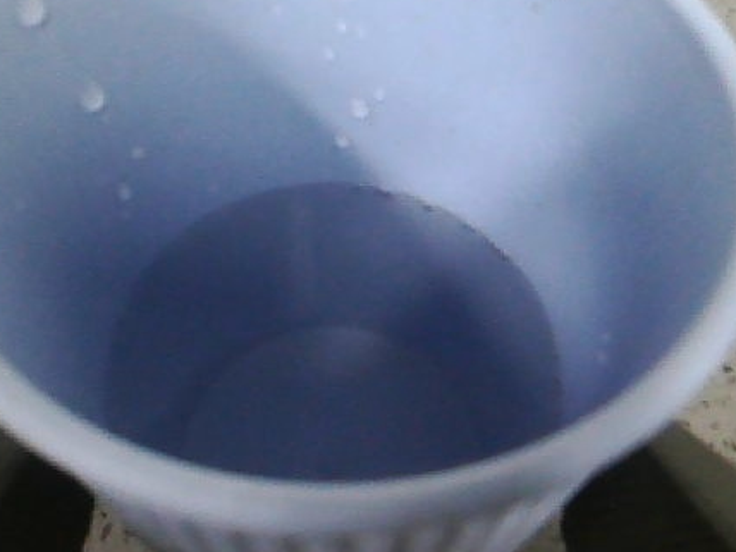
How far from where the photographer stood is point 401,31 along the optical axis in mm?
116

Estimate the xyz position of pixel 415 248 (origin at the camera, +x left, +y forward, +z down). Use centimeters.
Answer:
(-0.8, 14.5, -0.5)

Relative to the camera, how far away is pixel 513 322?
0.447 ft

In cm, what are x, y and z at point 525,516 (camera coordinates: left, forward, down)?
(-1.3, 7.4, 2.0)

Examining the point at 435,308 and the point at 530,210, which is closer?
the point at 530,210

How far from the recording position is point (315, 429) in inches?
6.01

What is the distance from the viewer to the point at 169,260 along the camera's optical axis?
0.130 metres

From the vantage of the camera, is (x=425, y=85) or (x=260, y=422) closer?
(x=425, y=85)

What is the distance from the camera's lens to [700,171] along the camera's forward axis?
85 mm

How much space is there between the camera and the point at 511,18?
10.7 centimetres

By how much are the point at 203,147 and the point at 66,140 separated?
0.026 m

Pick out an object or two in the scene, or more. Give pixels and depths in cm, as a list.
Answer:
- cup (332, 153): 13.4 cm

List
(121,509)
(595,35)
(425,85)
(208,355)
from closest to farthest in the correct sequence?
1. (121,509)
2. (595,35)
3. (425,85)
4. (208,355)

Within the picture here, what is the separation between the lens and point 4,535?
0.276 ft

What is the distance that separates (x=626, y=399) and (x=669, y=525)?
1.23 inches

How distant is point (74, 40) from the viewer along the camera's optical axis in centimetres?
9.6

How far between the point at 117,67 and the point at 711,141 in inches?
2.72

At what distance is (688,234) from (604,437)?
0.033 meters
